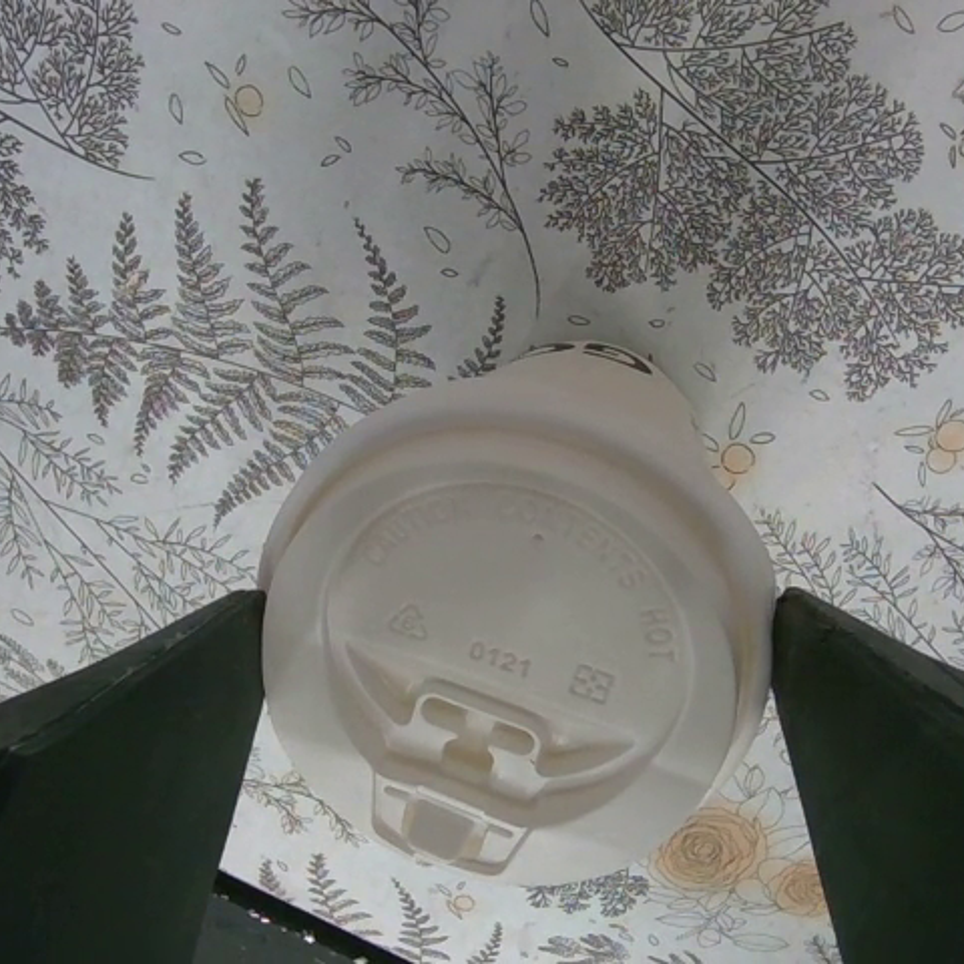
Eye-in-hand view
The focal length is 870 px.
Measured across, the cup at (515, 571) comes to 85 millimeters.
